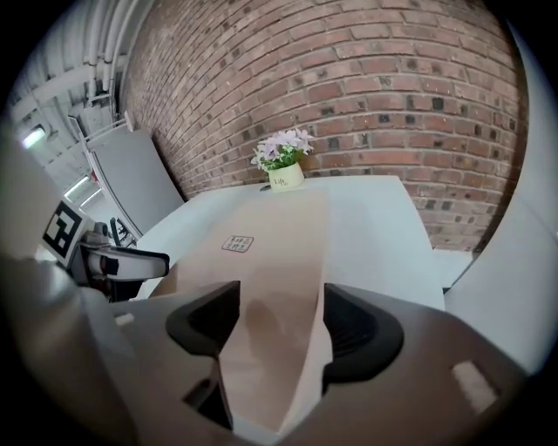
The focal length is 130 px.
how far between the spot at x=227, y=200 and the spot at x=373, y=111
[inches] ~25.0 inches
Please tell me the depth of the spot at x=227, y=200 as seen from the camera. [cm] ~56.4 centimeters
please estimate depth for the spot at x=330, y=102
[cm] ~31.2 centimeters
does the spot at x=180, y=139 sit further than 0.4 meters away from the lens yes
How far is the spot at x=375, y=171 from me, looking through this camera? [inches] ~15.0 inches
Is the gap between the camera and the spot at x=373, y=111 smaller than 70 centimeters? yes
